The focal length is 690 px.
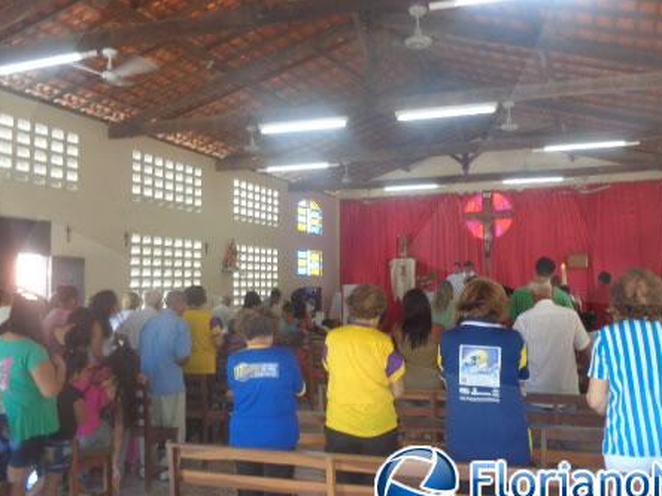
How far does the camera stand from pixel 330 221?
60.0 feet

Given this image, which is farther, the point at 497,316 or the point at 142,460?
the point at 142,460

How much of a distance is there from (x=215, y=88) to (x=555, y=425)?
728 centimetres

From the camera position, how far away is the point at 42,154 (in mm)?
8881

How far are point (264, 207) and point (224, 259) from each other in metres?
2.33

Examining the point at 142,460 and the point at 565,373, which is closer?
the point at 565,373

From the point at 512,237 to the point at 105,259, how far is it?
33.7ft

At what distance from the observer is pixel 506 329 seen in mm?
2810

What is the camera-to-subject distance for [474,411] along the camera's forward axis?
2.82m

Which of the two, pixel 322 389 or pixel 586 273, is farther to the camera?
pixel 586 273

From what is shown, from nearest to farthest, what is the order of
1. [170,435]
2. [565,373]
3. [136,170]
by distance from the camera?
[565,373] < [170,435] < [136,170]

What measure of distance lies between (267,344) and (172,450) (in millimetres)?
633

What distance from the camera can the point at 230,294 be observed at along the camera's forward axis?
1302 cm

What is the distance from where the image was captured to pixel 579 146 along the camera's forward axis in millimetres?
11246

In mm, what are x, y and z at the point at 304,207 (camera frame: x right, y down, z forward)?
(-639, -991, 16939)

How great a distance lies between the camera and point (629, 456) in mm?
2457

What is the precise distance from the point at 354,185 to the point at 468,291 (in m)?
13.2

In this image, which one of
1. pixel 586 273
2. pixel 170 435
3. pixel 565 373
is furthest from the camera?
pixel 586 273

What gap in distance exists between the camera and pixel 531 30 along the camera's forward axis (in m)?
8.45

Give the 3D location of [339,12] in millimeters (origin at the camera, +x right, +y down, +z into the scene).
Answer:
(78, -2233, 6465)

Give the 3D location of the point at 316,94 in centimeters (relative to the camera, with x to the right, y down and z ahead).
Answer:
(-25, -269, 1203)

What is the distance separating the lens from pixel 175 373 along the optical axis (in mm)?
5422

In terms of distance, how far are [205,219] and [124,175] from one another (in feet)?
7.68
